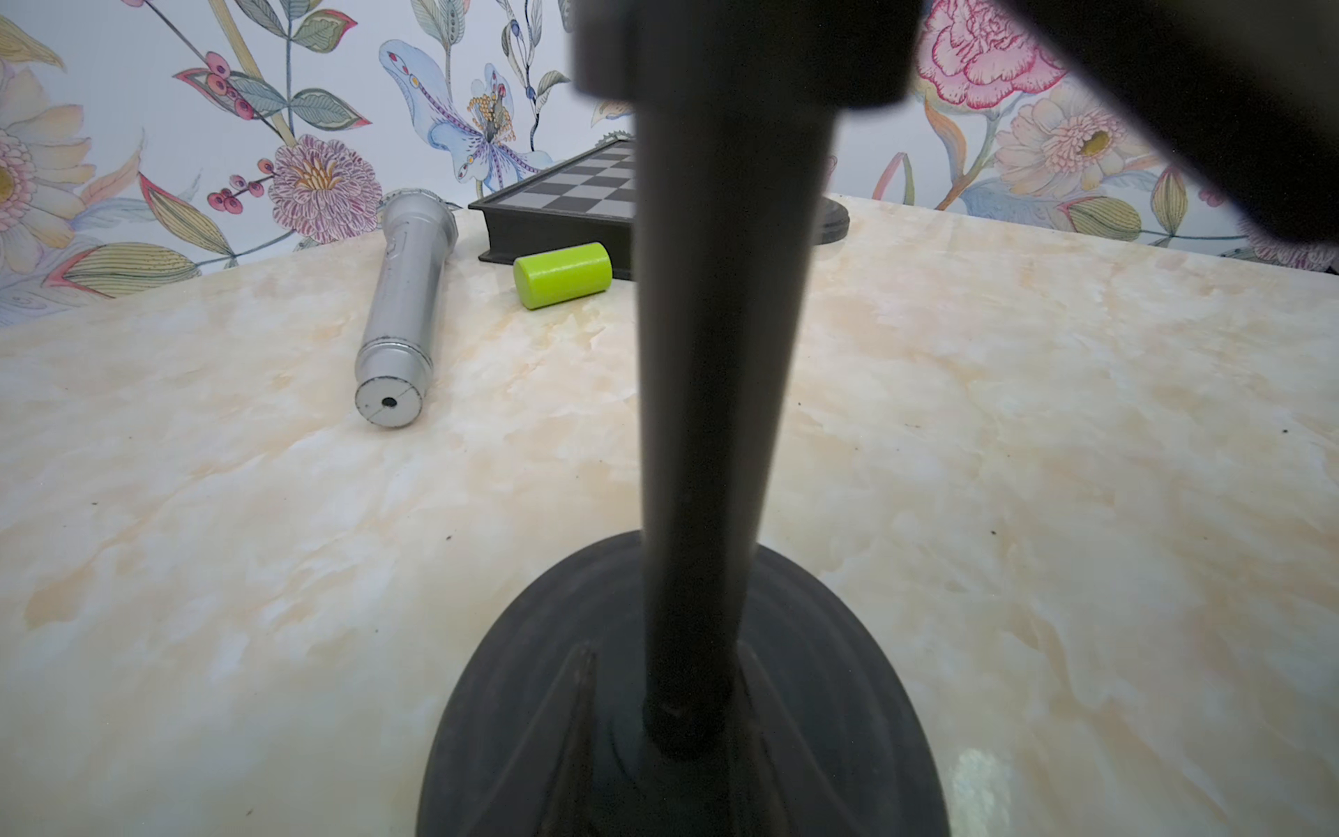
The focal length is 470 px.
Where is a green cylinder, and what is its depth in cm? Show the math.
Location: (565, 274)
Edges: (515, 286), (610, 261)
Span in pixels = sqrt((610 - 515)^2 + (286 - 261)^2) = 98 px
Real span ≈ 6.2 cm
Depth = focal length * real span / span in pixels = 470 * 6.2 / 98 = 29.7 cm
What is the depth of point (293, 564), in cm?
15.7
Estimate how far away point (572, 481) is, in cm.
18.7
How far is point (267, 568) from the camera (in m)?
0.155
